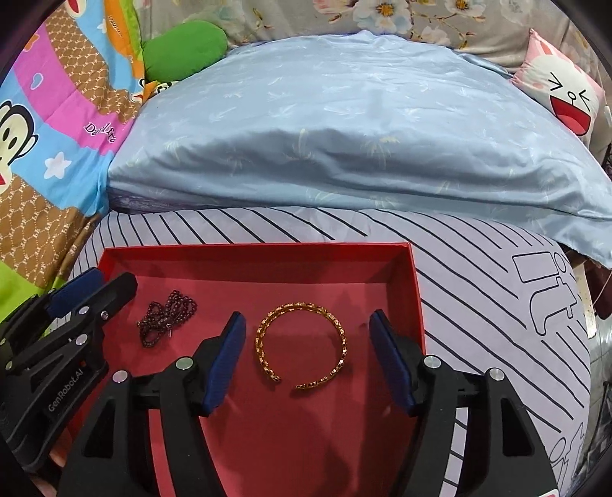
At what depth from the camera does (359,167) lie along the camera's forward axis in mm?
245

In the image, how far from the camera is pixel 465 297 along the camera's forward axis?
0.469 feet

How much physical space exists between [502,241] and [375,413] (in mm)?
182

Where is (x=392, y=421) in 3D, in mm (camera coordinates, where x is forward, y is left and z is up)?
(110, -51, -98)

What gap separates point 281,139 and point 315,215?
0.105 meters

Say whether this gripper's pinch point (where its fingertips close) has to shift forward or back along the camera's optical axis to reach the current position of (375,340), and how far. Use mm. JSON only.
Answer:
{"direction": "back", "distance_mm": 25}

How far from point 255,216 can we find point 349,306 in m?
0.116

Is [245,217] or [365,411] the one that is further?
[245,217]

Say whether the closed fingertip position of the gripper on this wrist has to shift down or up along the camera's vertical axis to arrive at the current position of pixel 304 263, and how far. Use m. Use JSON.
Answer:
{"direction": "up", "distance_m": 0.032}

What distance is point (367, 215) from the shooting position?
19.1 centimetres

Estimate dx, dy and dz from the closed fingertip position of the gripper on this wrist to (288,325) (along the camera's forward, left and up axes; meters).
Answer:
(0.022, 0.014, -0.008)

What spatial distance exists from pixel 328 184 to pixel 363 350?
0.198 m

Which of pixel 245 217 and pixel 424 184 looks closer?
pixel 245 217

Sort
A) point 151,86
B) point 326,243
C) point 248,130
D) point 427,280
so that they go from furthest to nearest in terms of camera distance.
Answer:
1. point 151,86
2. point 248,130
3. point 427,280
4. point 326,243

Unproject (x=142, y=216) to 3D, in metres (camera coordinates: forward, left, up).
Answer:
(0.241, 0.204, 0.051)

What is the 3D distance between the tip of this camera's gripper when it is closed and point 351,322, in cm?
3.3

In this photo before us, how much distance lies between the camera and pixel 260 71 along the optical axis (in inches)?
15.51

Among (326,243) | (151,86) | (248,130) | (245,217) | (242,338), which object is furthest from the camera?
(151,86)

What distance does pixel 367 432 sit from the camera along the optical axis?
109 millimetres

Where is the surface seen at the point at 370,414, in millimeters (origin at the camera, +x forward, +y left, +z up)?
(115, -37, -93)

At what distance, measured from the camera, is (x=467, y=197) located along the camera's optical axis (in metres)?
0.239

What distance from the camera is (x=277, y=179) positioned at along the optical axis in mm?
277

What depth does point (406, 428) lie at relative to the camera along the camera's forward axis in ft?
0.346

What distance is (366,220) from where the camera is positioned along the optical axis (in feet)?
0.617

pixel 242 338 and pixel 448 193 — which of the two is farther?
pixel 448 193

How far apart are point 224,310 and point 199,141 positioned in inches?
8.41

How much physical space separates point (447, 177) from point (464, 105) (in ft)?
0.561
